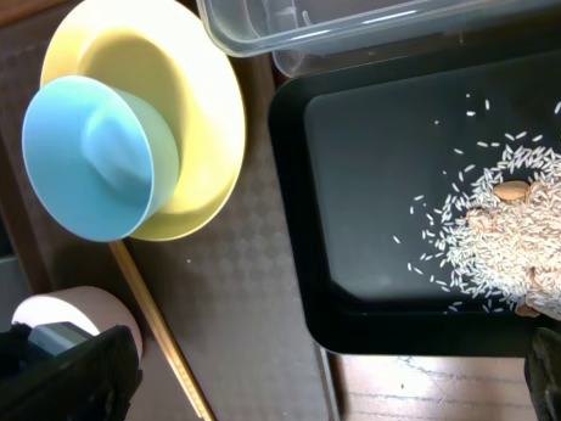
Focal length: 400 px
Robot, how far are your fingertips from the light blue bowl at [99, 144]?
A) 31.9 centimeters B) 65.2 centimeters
A
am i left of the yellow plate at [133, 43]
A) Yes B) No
B
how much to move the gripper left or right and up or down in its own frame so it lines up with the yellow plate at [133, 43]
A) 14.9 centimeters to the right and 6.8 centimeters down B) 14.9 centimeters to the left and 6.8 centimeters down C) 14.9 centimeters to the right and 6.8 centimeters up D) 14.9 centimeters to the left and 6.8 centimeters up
D
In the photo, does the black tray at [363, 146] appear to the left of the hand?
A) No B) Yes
A
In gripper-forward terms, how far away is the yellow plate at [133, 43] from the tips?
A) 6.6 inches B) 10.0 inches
B
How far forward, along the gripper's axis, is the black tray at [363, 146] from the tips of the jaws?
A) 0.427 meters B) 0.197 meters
B
